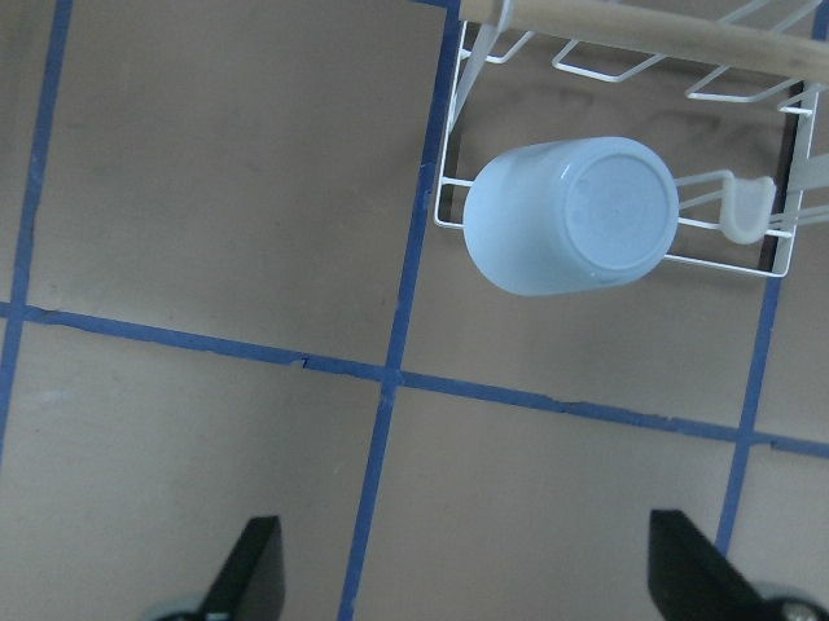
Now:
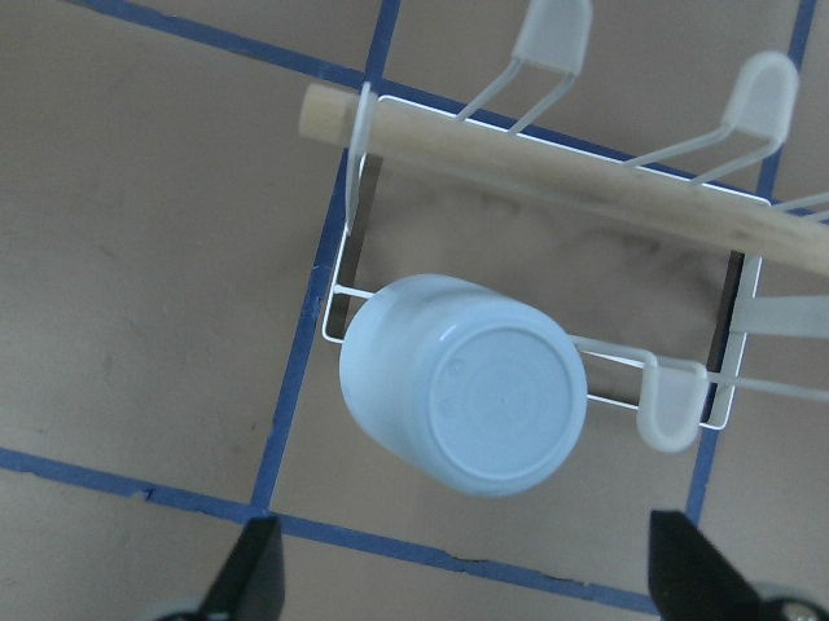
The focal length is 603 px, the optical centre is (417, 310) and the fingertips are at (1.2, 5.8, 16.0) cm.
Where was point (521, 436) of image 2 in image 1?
[632, 237]
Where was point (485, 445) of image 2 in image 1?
[606, 245]
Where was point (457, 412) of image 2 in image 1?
[585, 220]
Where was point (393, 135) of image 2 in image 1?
[530, 10]
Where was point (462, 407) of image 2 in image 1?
[588, 217]
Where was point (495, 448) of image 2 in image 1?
[614, 247]
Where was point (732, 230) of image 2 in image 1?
[790, 60]
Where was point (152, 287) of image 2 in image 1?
[291, 193]
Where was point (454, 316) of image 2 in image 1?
[575, 151]
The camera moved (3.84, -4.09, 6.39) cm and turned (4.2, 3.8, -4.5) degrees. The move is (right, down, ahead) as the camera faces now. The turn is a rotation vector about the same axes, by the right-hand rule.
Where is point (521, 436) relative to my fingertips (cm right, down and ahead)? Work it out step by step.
Match in image 1: (632, 237)
Lens distortion: small
Without the rotation = (632, 237) rotated by (-4.2, -3.8, 4.5) degrees = (590, 298)
Parallax in y = 298 − 436 = -138 px
Pixels from centre = 298 − 310 = -12 px
Depth = (focal length × move down − pixels from centre × move ahead) ÷ parallax = (603 × (-4.09) − (-12) × 6.39) ÷ (-138) = (-2466.27 − (-76.68)) ÷ (-138) = -2389.59 ÷ (-138) = 17.3 cm
Right of the camera = (x − centre x) × depth ÷ focal length = (521 − 417) × 17.3 ÷ 603 = 3.0 cm
Down from the camera = (y − centre y) × depth ÷ focal length = (436 − 310) × 17.3 ÷ 603 = 3.6 cm
Offset = (right, down, depth) − fingertips = (3.0, 3.6, 17.3) − (1.2, 5.8, 16.0) = (1.8, -2.2, 1.3) cm
Between the fingers? no
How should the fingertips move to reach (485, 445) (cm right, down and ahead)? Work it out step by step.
Match in image 1: (606, 245)
Lens distortion: small
Without the rotation = (606, 245) rotated by (-4.2, -3.8, 4.5) degrees = (565, 303)
Parallax in y = 303 − 445 = -142 px
Pixels from centre = 303 − 310 = -7 px
Depth = (focal length × move down − pixels from centre × move ahead) ÷ parallax = (603 × (-4.09) − (-7) × 6.39) ÷ (-142) = (-2466.27 − (-44.73)) ÷ (-142) = -2421.54 ÷ (-142) = 17.1 cm
Right of the camera = (x − centre x) × depth ÷ focal length = (485 − 417) × 17.1 ÷ 603 = 1.9 cm
Down from the camera = (y − centre y) × depth ÷ focal length = (445 − 310) × 17.1 ÷ 603 = 3.8 cm
Offset = (right, down, depth) − fingertips = (1.9, 3.8, 17.1) − (1.2, 5.8, 16.0) = (0.7, -2.0, 1.1) cm
Between the fingers? maybe
